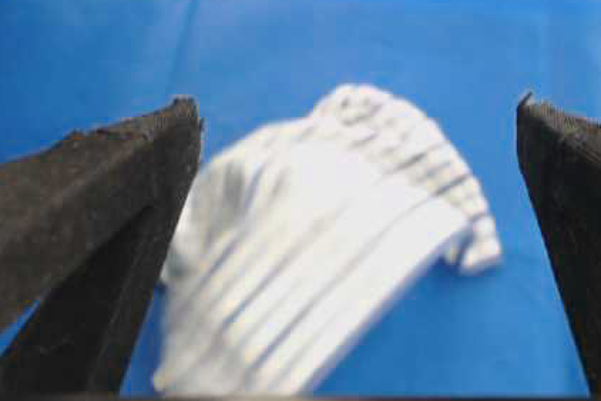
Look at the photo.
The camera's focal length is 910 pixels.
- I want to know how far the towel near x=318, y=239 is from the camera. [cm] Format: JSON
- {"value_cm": 55.4}
